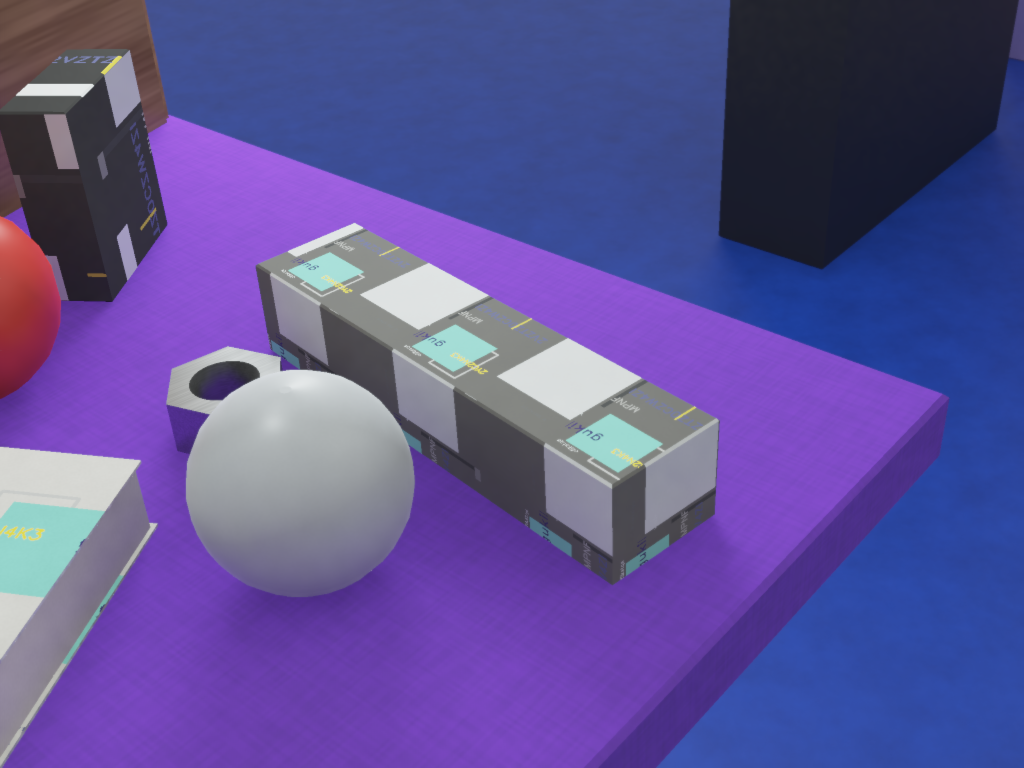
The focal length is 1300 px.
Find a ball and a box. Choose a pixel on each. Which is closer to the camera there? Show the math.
Ball: at (300, 483), depth ≈ 35.3 cm
Box: at (499, 398), depth ≈ 40.8 cm
Depths: 35.3 < 40.8
Closer to the camera: ball
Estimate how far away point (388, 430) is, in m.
0.374
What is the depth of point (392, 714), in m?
0.355
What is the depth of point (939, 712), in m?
1.261
